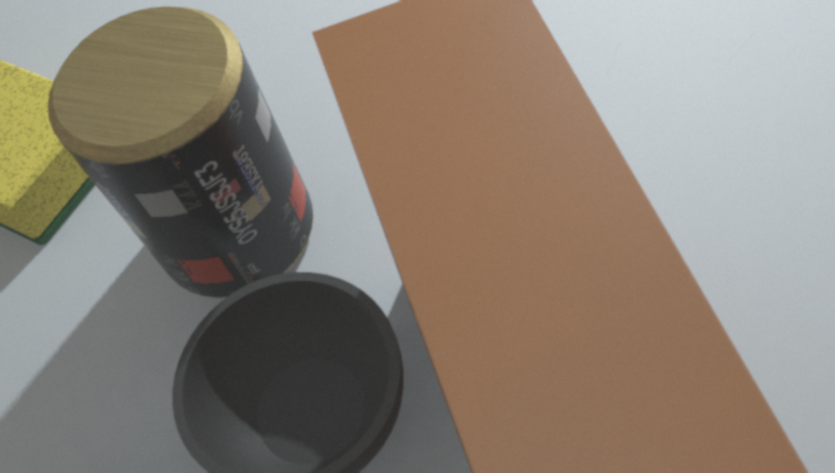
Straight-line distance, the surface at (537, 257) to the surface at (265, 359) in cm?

19.0 centimeters

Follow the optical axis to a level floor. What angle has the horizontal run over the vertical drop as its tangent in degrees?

33°

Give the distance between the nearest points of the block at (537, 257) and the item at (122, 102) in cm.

4.8 centimeters

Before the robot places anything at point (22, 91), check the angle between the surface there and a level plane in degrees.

0°

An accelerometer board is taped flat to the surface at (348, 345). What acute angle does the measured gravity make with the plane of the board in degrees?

42°

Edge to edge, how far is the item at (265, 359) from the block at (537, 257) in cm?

0.9 centimeters

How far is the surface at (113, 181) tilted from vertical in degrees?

0°

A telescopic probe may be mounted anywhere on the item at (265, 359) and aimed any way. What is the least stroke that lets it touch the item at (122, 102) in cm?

1.9 centimeters

